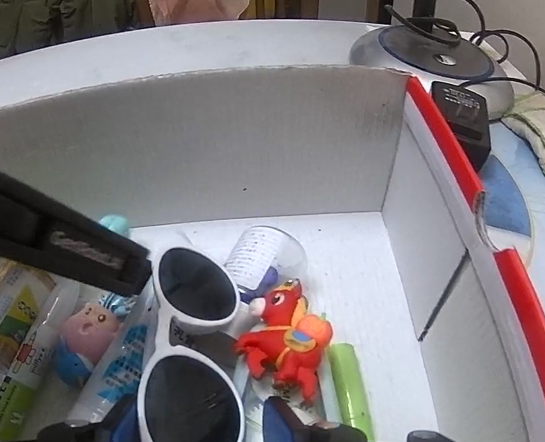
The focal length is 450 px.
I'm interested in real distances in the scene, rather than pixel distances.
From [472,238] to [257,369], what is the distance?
10.5 cm

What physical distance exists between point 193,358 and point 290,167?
16.3 centimetres

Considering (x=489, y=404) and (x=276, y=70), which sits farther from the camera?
(x=276, y=70)

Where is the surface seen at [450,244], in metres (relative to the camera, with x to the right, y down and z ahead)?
(0.084, 0.008, 0.199)

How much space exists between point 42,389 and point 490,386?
0.221 meters

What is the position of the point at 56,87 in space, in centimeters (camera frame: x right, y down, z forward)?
(-23.3, -16.0, 44.6)

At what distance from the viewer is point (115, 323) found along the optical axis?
215mm

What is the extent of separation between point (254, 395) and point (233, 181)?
0.143 metres

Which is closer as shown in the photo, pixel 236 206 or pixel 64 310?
pixel 64 310

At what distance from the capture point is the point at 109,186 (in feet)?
0.876

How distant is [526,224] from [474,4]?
284 mm

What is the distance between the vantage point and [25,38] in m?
1.084

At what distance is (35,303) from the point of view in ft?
0.721

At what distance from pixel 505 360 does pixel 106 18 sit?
118.4 cm

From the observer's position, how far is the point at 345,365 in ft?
0.686

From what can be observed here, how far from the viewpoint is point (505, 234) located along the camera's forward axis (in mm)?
304

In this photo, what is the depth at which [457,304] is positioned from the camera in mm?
193

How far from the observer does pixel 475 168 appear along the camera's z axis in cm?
33.8

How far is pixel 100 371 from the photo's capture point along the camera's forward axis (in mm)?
190

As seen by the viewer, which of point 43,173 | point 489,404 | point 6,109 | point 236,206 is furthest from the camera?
point 236,206

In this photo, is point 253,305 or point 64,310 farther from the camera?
point 64,310

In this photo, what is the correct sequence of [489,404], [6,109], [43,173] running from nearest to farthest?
[489,404], [6,109], [43,173]

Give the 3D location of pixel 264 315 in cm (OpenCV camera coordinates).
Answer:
(-0.3, 3.8, 17.8)
